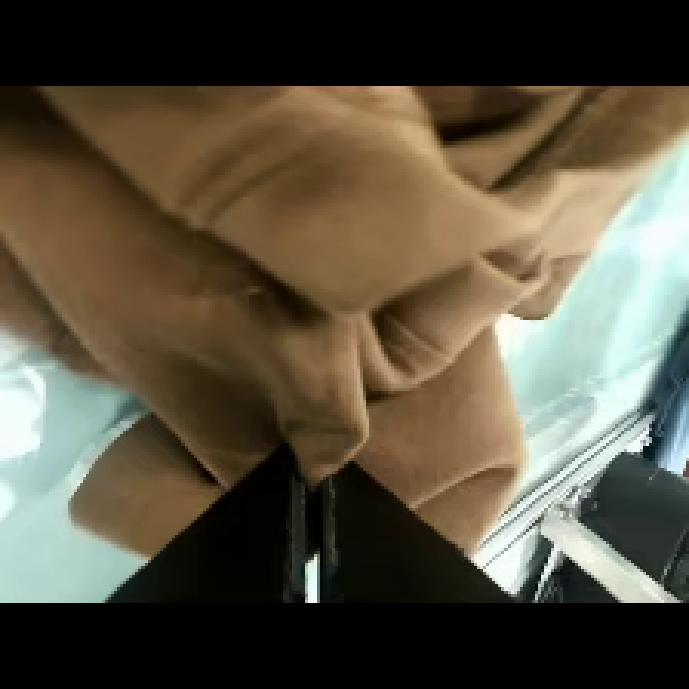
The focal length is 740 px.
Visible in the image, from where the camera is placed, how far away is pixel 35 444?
0.180 meters

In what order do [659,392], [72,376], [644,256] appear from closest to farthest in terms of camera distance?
[72,376] → [644,256] → [659,392]

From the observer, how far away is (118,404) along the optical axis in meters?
0.195

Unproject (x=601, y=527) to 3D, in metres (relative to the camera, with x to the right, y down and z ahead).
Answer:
(0.220, 0.135, 0.581)

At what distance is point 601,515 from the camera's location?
23.21 inches

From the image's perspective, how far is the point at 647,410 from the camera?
68.8cm

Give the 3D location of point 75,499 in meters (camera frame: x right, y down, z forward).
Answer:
(-0.063, 0.037, 0.189)

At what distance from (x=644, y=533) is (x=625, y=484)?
0.156 feet

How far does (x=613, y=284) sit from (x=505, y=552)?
0.192m

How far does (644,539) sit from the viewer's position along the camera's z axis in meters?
0.553

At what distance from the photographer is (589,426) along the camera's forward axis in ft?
1.822

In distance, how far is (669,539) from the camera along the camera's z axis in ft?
1.776

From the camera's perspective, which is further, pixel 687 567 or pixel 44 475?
pixel 687 567

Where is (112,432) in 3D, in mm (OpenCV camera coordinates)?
(-56, 20, 197)

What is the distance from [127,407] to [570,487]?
0.436 m

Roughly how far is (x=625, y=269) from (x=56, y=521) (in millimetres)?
394

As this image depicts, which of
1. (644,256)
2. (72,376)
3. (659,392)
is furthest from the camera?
(659,392)

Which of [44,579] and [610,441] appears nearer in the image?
[44,579]

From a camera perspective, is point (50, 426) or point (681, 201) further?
point (681, 201)

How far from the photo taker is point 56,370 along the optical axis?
0.176 metres

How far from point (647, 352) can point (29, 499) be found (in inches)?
20.89

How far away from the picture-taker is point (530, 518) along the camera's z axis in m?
0.509
